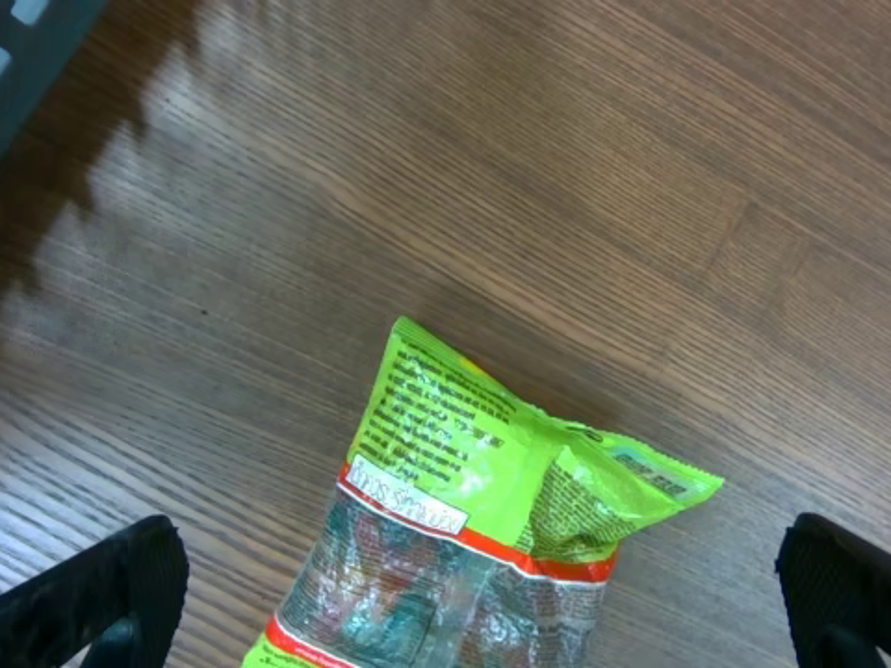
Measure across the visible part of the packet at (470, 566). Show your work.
True size ≈ 11.7 cm
Edges: (334, 497), (590, 628)
Size in the image = sqrt((590 - 334)^2 + (628 - 497)^2) = 288 px
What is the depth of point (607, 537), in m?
0.25
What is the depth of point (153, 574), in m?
0.09
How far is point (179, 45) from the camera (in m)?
0.23
